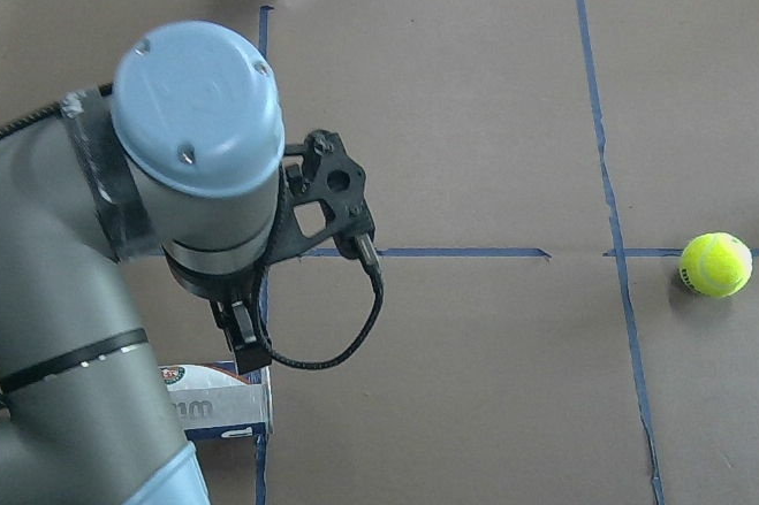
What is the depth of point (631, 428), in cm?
82.8
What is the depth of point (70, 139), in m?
0.370
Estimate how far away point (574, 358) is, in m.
0.857
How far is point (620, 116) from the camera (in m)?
0.968
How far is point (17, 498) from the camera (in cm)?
37.4
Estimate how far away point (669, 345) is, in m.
0.861
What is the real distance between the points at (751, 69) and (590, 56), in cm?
19.7
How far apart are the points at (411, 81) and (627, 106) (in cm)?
26.1
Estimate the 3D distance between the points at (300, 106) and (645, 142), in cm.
40.9
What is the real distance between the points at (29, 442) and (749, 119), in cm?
96.0
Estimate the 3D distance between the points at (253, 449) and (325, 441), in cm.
7.3
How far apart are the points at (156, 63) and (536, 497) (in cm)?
60.7
